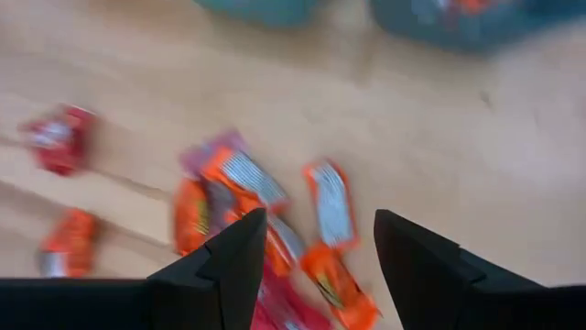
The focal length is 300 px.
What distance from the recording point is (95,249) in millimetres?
300

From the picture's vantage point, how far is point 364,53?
251mm

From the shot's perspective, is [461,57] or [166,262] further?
[166,262]

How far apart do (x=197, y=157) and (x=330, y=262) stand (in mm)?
151

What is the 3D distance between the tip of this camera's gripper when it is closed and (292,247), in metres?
0.145

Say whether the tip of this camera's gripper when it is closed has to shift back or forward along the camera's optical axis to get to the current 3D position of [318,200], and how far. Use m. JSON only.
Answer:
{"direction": "forward", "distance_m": 0.135}

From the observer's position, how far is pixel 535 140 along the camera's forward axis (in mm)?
227

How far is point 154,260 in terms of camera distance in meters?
0.288

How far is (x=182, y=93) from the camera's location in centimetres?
28.2

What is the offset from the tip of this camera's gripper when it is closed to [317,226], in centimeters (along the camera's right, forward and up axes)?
(0.9, 14.9, -3.3)

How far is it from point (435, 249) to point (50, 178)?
14.82 inches

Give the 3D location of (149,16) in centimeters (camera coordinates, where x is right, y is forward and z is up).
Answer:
(-14.2, 28.9, 14.7)

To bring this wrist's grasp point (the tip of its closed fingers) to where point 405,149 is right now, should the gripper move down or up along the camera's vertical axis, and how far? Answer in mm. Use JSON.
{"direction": "up", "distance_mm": 33}

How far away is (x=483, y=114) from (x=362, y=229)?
13.4cm

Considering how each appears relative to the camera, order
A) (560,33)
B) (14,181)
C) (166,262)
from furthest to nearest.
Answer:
(14,181), (166,262), (560,33)

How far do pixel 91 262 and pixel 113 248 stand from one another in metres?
0.030

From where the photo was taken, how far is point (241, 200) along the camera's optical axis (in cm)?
24.5

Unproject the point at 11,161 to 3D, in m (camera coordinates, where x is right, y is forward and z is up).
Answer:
(-0.307, 0.320, 0.006)

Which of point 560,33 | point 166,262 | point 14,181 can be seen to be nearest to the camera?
point 560,33

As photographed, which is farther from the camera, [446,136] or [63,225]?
[63,225]

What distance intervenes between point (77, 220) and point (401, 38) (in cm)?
34.5

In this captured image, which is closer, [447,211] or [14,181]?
[447,211]

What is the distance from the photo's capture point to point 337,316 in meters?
0.230

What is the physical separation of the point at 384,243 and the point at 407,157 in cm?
16.5

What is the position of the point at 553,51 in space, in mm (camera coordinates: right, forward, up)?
(198, 225, 88)

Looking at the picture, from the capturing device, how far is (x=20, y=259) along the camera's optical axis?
318 mm

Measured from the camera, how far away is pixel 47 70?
12.26 inches
